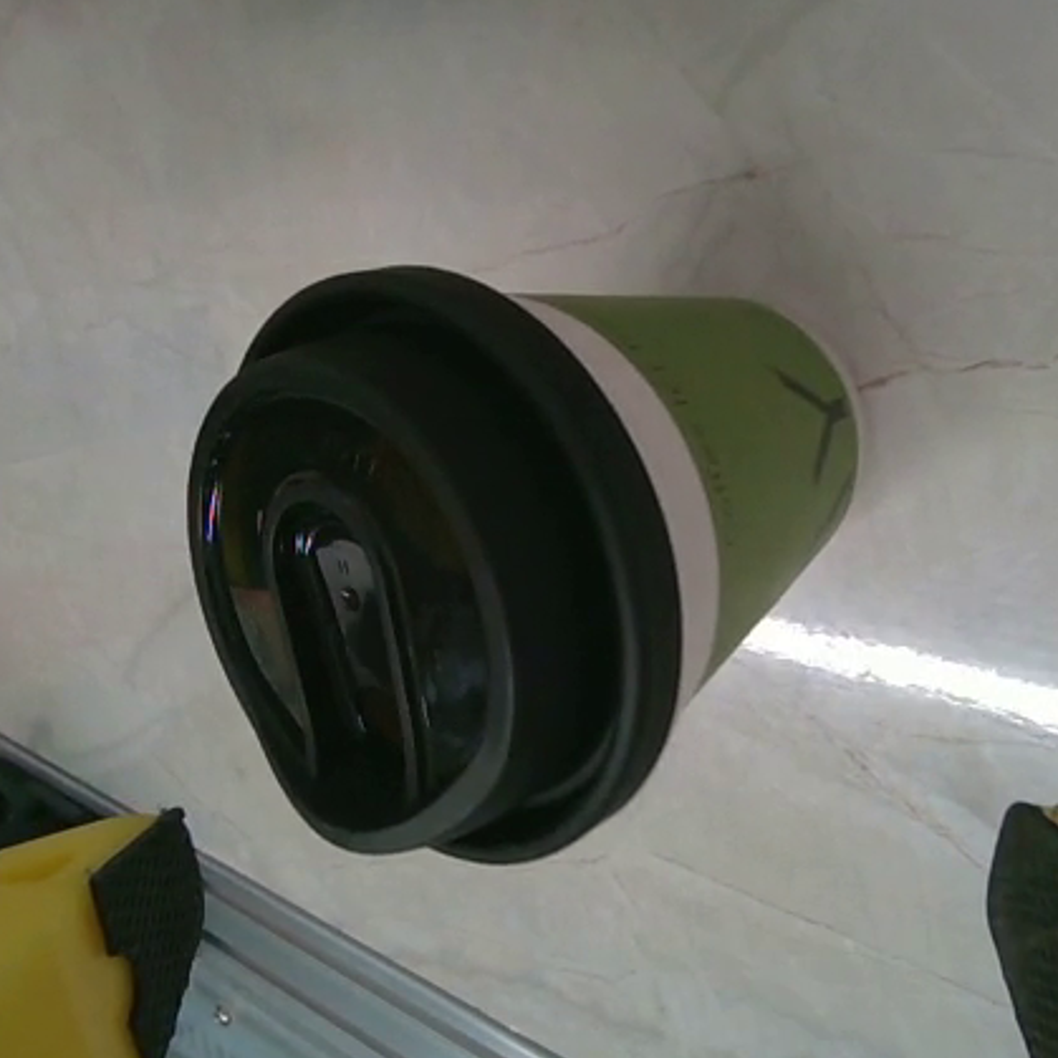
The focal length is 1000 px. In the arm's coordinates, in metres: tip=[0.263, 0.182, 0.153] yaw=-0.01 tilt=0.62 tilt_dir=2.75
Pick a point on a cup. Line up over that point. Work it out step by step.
Cup: at (753, 448)
Going straight down, the gripper lands at: (969, 515)
Offset right in the picture ~ -0.016 m
Offset up in the picture ~ 0.026 m
Picture right, in the arm's axes = (cos(yaw), sin(yaw)) = (cos(-0.01), sin(-0.01)) = (1.000, -0.010)
Picture up, in the arm's axes = (-sin(yaw), cos(yaw)) = (0.010, 1.000)
Move = offset right * picture right + offset up * picture up = -0.016 * (1.000, -0.010) + 0.026 * (0.010, 1.000) = (-0.016, 0.026) m
Target = tip + move = (0.263, 0.182) + (-0.016, 0.026) = (0.247, 0.208) m
Length of the move = sqrt((-0.016)**2 + 0.026**2) = 0.031 m
Lined up to begin with (within 0.02 m)? 0.031 >= 0.02, so no
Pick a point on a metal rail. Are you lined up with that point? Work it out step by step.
Metal rail: at (286, 1016)
Going straight down, the gripper lands at: (969, 515)
Offset right in the picture ~ -0.263 m
Offset up in the picture ~ -0.265 m
Picture right, in the arm's axes = (cos(yaw), sin(yaw)) = (cos(-0.01), sin(-0.01)) = (1.000, -0.010)
Picture up, in the arm's axes = (-sin(yaw), cos(yaw)) = (0.010, 1.000)
Move = offset right * picture right + offset up * picture up = -0.263 * (1.000, -0.010) + (-0.265) * (0.010, 1.000) = (-0.266, -0.262) m
Target = tip + move = (0.263, 0.182) + (-0.266, -0.262) = (-0.003, -0.080) m
Length of the move = sqrt((-0.266)**2 + (-0.262)**2) = 0.373 m
Lined up (within 0.02 m)? 0.373 >= 0.02, so no
